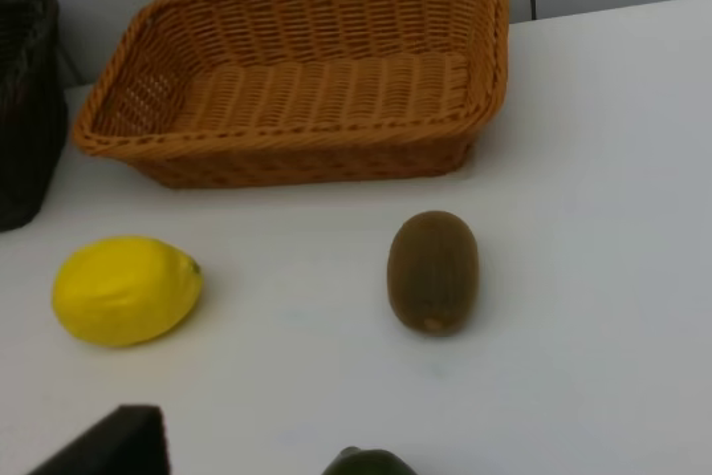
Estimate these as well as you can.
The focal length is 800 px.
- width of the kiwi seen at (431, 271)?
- 0.052 m.
